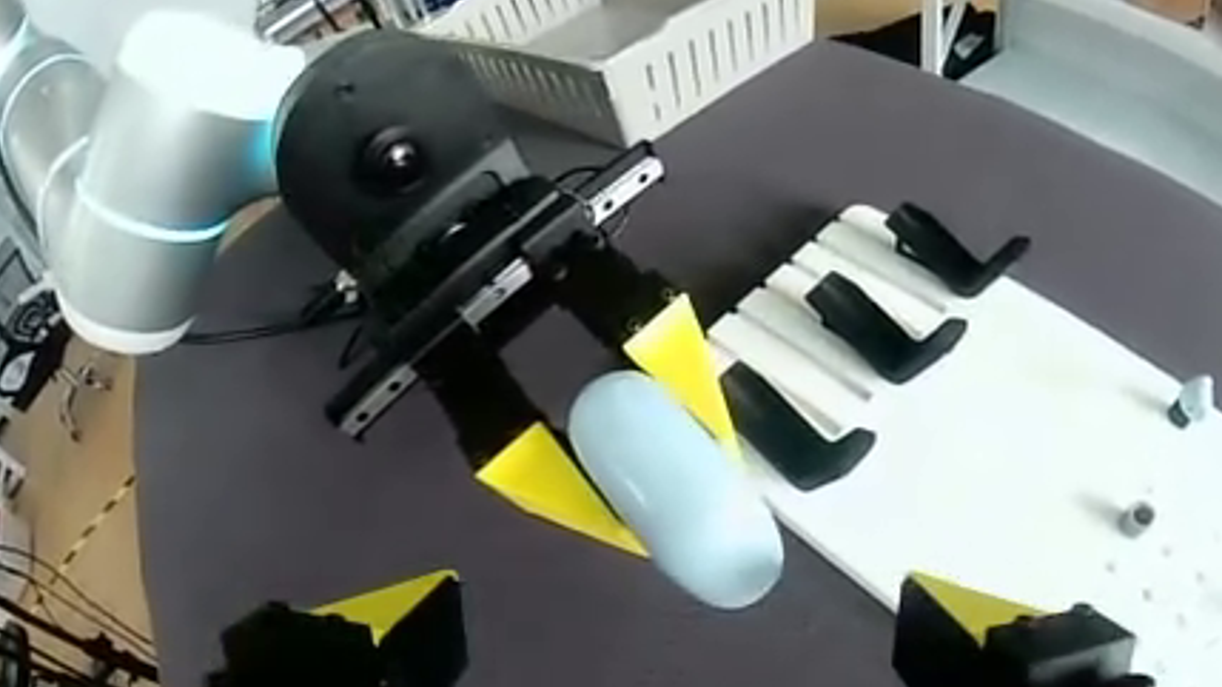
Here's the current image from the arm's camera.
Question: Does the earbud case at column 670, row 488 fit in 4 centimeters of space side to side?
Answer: Yes

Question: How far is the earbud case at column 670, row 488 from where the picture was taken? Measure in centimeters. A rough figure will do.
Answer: 10

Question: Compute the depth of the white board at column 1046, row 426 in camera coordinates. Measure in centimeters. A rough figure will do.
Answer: 21

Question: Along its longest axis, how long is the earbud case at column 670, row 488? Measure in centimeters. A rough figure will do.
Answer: 5

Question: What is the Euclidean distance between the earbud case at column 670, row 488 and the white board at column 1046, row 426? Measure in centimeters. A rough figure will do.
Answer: 18

